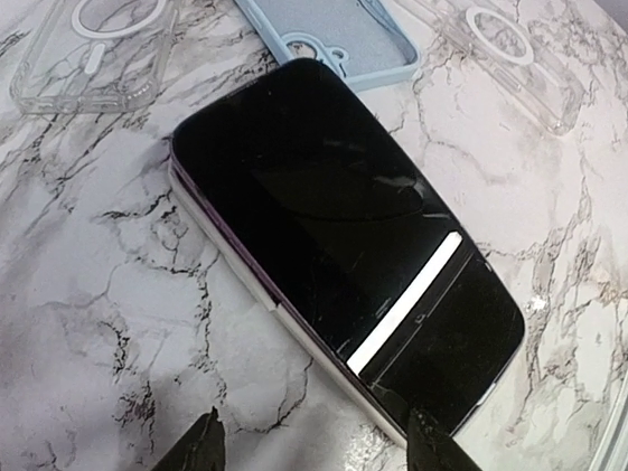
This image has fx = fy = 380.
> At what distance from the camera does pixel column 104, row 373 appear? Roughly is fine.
approx. 4 in
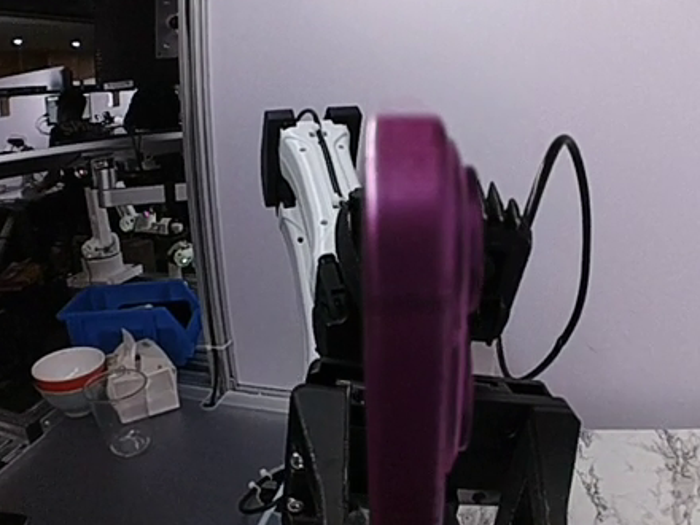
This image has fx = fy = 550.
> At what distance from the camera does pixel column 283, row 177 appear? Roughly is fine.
approx. 20 in
